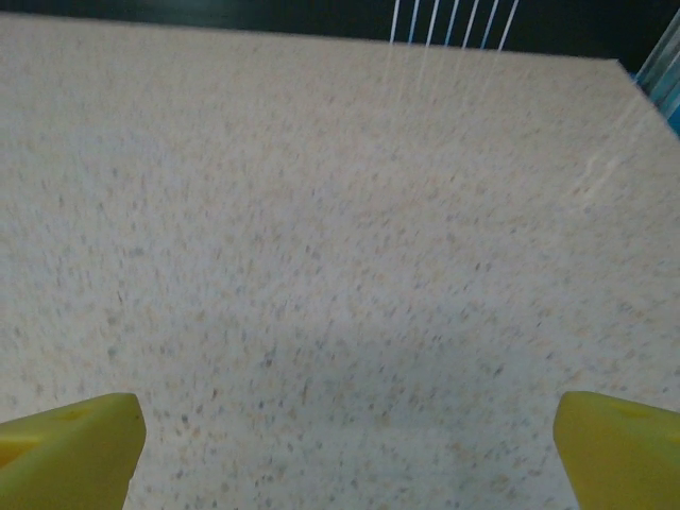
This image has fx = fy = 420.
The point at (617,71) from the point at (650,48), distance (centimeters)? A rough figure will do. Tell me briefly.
Roughly 4 cm.

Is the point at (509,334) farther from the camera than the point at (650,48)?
no

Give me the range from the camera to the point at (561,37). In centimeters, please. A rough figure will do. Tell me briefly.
About 41 cm from the camera.

